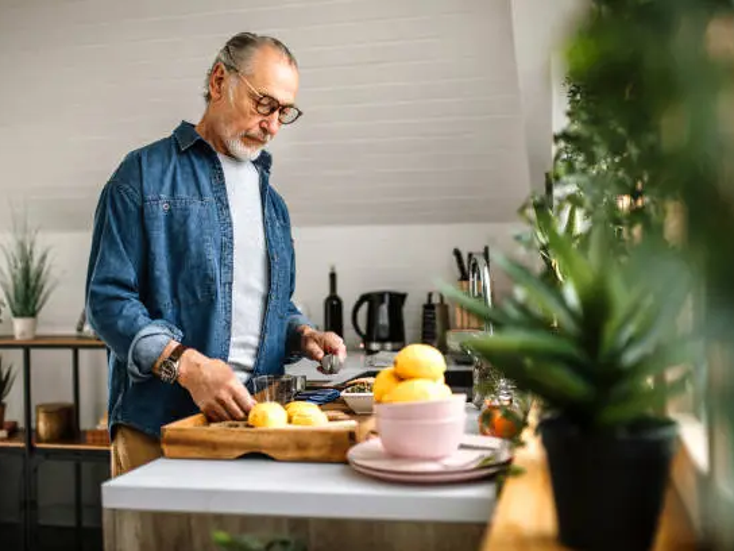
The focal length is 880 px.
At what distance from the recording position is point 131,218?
2102 mm

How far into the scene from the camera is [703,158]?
479 mm

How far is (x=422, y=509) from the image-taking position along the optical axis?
1.24 meters

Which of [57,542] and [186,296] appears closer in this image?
[186,296]

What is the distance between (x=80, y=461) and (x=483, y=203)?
2.46 meters

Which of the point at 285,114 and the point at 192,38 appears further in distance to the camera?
the point at 192,38

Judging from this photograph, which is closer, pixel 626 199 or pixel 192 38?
pixel 626 199

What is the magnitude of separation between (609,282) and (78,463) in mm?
4262

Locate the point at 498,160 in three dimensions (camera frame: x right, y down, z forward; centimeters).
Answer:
(65, -57, 432)

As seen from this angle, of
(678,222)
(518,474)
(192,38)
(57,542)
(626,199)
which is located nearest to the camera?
(678,222)

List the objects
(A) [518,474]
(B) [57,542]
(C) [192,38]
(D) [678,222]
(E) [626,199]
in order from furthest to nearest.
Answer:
(B) [57,542] → (C) [192,38] → (E) [626,199] → (A) [518,474] → (D) [678,222]

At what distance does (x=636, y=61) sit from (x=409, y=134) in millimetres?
3695

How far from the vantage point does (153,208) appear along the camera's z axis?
2.13m

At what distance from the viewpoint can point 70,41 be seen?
162 inches

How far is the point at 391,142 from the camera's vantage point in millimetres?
4293

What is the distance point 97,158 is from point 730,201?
4.47 meters

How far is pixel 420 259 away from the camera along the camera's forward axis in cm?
473

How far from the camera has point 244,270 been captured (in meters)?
2.29

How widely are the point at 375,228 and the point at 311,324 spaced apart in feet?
7.74

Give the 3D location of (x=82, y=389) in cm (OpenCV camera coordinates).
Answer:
(-165, 66, 510)

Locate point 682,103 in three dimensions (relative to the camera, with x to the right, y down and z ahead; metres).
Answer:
(0.18, -0.10, 0.49)

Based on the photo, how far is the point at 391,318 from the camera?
14.6 ft

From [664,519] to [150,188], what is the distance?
1497 mm
